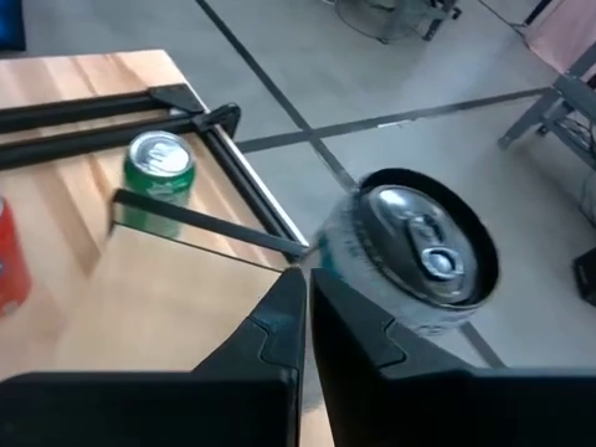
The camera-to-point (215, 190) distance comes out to 0.497 m.
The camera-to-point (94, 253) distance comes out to 0.399 m.
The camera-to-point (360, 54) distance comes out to 2.781 m.
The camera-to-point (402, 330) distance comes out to 0.072 m.
